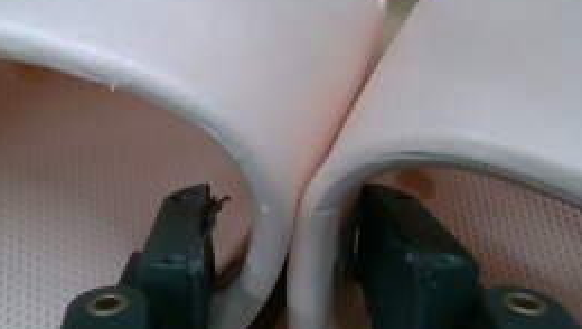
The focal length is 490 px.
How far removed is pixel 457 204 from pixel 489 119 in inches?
2.26

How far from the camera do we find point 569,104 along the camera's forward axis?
0.08 meters

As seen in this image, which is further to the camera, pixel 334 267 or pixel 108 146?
pixel 108 146

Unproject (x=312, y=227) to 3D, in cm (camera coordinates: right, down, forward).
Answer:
(0.4, 1.1, 8.4)

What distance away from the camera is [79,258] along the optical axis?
12.8 cm

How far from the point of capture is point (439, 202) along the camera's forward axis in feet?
0.43

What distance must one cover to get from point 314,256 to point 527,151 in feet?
0.12

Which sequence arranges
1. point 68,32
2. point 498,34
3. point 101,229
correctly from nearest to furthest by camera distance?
1. point 68,32
2. point 498,34
3. point 101,229

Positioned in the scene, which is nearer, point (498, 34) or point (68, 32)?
point (68, 32)

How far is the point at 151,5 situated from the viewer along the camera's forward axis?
0.09 metres

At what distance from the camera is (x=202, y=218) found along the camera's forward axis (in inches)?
3.48

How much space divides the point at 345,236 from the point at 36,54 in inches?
2.46

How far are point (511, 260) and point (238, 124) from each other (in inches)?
3.02

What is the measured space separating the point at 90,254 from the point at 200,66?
0.08 m

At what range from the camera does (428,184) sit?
13.4 cm

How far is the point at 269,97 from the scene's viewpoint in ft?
0.28

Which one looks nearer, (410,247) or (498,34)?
(410,247)

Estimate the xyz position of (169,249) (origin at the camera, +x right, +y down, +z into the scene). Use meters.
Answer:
(-0.020, 0.014, 0.076)

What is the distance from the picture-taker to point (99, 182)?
0.490 feet

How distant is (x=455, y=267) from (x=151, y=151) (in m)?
0.11

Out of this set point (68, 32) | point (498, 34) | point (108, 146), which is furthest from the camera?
point (108, 146)

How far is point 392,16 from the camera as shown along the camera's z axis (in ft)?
0.61

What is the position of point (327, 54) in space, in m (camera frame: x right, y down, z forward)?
(0.008, -0.023, 0.106)
